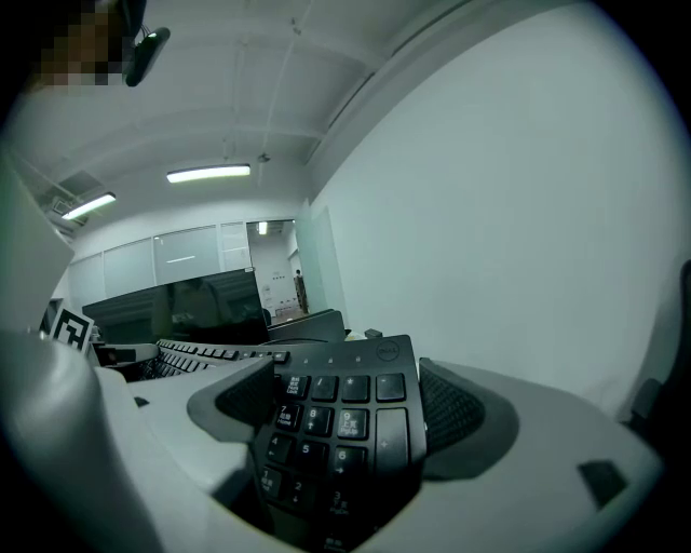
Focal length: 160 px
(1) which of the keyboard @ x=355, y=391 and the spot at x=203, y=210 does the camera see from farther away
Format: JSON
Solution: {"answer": "spot at x=203, y=210"}
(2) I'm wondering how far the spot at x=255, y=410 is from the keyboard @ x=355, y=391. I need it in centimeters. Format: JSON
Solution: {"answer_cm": 6.3}
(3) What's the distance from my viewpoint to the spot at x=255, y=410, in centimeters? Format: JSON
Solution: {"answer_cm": 7.4}
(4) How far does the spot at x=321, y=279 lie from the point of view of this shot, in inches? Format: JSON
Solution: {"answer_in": 86.4}
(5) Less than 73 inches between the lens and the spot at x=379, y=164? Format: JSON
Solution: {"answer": true}
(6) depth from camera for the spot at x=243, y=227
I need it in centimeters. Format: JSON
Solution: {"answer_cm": 238.0}
